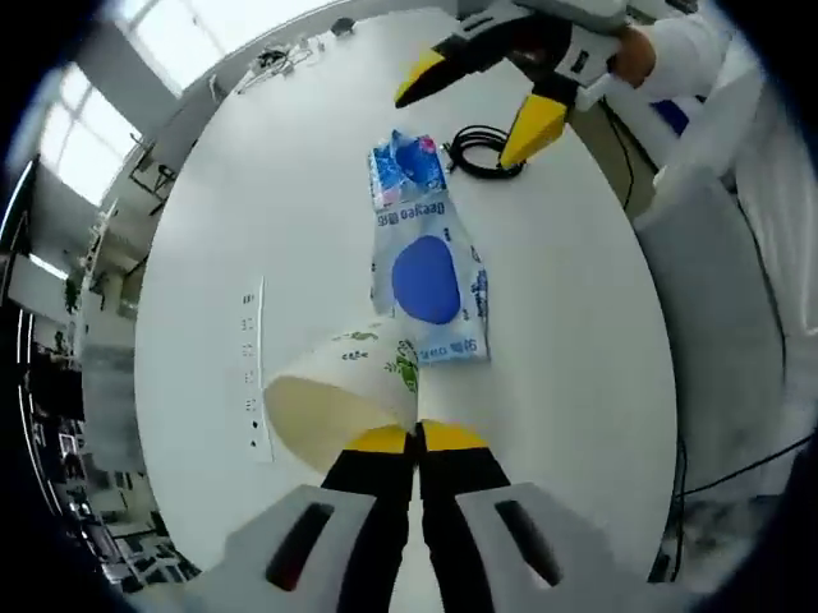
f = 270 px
In a depth image where larger numbers mean farther from the camera, which would have the smaller value, the blue-and-white wipes packet at (430, 284) or the paper cup? the paper cup
In top-left-origin pixel coordinates, would checking whether the y of the blue-and-white wipes packet at (430, 284) is below the y of the paper cup numerically return true? yes
